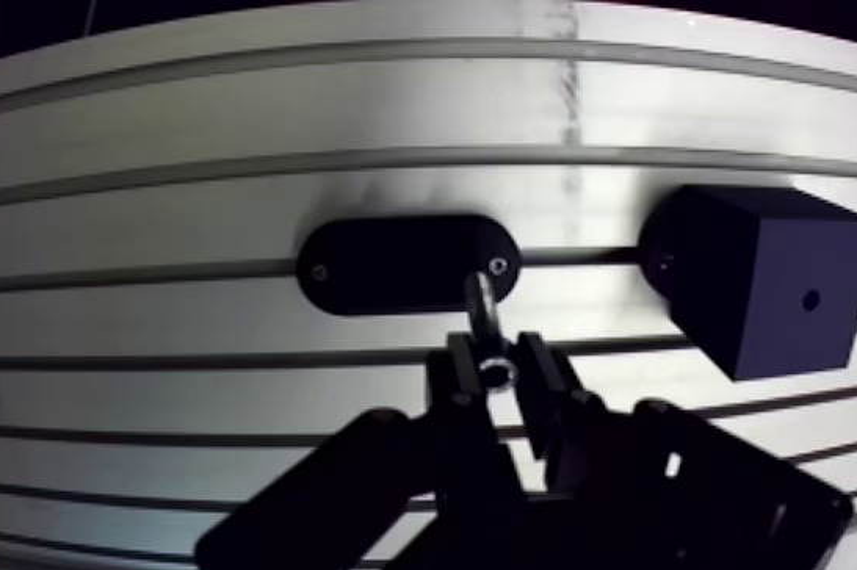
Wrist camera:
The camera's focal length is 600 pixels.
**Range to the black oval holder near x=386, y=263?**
I'd estimate 27.2 cm.

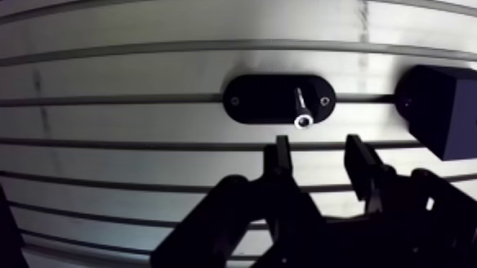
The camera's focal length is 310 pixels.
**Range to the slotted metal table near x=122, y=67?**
I'd estimate 28.2 cm.

